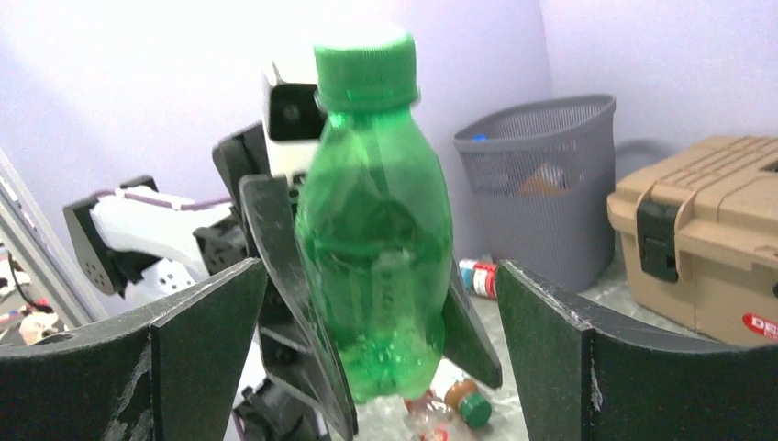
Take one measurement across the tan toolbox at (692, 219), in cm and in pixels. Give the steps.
Real size ≈ 25.9 cm
Edges: (692, 146), (692, 328)
Size in pixels = 328 − 146 = 182 px
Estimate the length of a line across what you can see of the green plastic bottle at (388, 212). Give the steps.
Real size ≈ 5.6 cm
Edges: (296, 232), (448, 200)
Size in pixels = √((448 − 296)² + (232 − 200)²) = 155 px
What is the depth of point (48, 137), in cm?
57.0
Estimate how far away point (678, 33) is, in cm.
62.4
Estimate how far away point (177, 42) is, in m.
0.606
